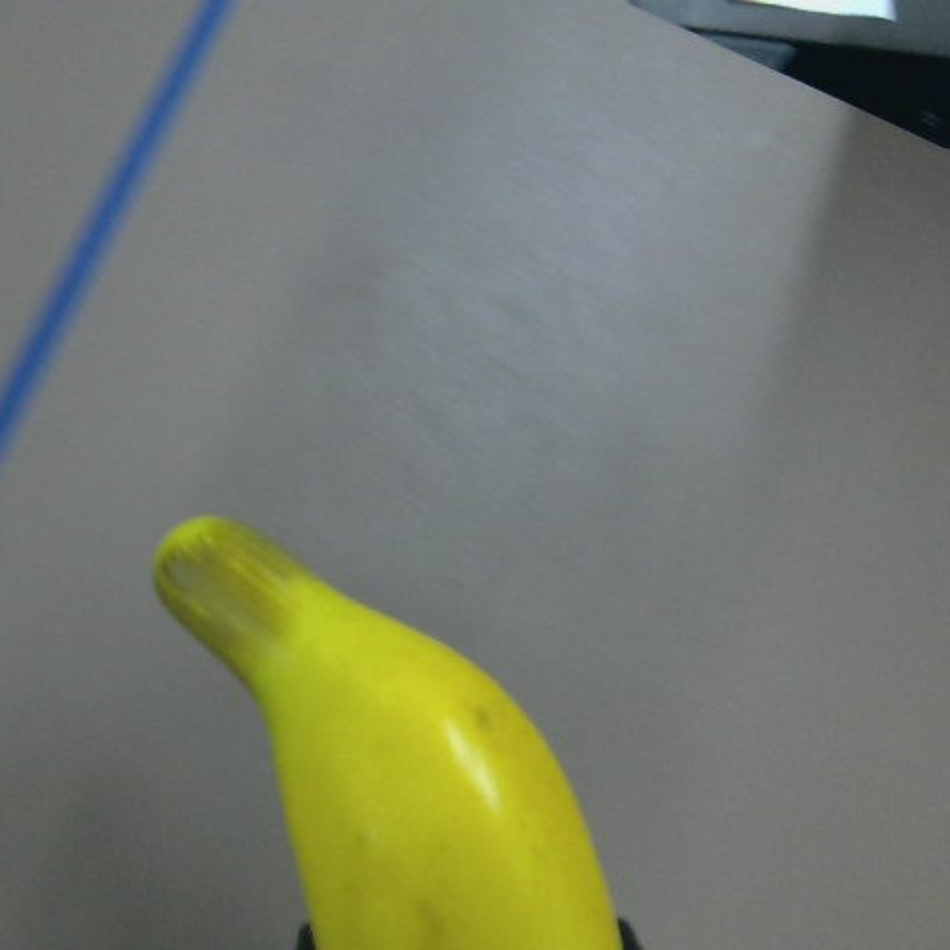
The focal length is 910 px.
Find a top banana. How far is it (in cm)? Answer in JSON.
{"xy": [434, 820], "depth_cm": 13.4}
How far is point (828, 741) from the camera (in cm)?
30.4
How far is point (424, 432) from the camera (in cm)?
31.4
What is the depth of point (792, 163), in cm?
34.9
